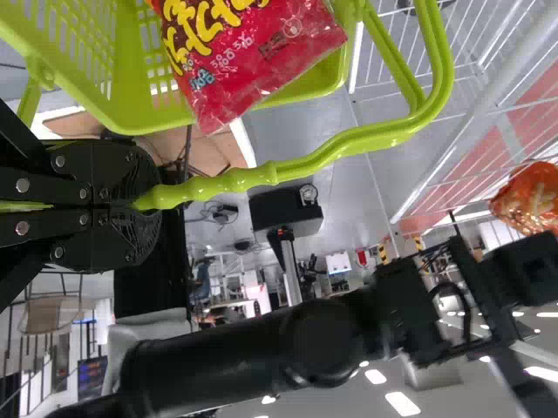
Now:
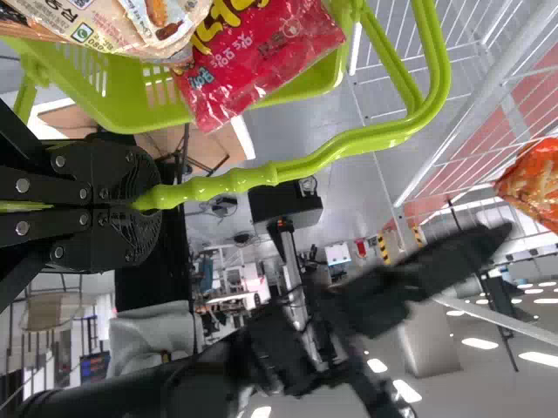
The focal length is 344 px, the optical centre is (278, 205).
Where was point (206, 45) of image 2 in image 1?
moved
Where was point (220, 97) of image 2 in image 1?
moved
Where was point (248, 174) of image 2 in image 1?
moved
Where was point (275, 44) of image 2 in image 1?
moved
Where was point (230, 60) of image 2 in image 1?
moved
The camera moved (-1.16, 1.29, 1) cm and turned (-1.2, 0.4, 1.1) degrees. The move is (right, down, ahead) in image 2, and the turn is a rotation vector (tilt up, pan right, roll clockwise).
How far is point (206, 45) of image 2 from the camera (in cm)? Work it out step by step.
In image 1: it moved, so can't triangulate
Depth by eye ≈ 28.8 cm
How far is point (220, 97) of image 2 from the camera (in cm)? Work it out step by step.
In image 1: it moved, so can't triangulate
Depth by eye ≈ 30.5 cm
